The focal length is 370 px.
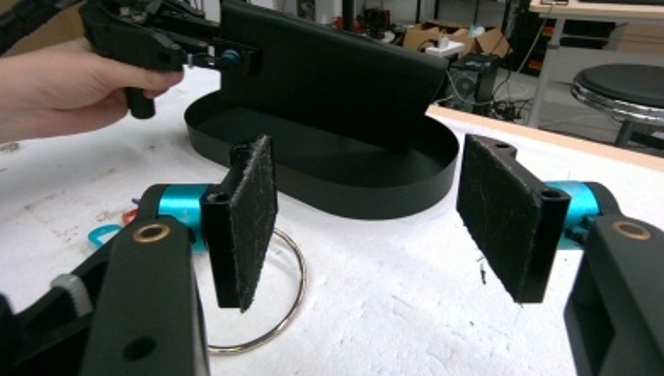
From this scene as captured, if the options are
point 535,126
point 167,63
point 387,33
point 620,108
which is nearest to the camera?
point 167,63

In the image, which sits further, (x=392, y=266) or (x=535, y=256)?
(x=392, y=266)

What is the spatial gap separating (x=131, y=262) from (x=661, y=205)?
0.370m

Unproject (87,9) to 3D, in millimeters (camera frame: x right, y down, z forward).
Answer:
(-188, -138, 284)

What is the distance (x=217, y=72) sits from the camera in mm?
610

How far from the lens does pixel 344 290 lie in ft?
0.746

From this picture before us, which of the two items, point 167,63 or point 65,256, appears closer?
point 65,256

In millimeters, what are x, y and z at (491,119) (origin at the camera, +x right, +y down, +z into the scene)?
(196, -84, 451)

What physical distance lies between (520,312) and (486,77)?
1.680 m

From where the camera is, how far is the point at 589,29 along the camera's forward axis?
6.572ft

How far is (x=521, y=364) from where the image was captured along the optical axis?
184mm

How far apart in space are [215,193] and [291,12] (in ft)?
10.224

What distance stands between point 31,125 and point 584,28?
2533 millimetres

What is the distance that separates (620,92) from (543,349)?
877 millimetres

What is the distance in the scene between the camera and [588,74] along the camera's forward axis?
0.914 metres

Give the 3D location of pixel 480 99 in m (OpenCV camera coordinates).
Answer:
(0.690, -0.411, 1.691)

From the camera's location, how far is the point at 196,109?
41.6 centimetres

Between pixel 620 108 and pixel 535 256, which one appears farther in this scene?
pixel 620 108

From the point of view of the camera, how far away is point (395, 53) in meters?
0.295

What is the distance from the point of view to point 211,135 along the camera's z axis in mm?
410

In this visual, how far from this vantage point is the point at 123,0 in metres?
0.282

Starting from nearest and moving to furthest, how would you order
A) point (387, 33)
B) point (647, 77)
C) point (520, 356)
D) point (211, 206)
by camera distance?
1. point (211, 206)
2. point (520, 356)
3. point (647, 77)
4. point (387, 33)

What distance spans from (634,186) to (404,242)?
0.711 feet
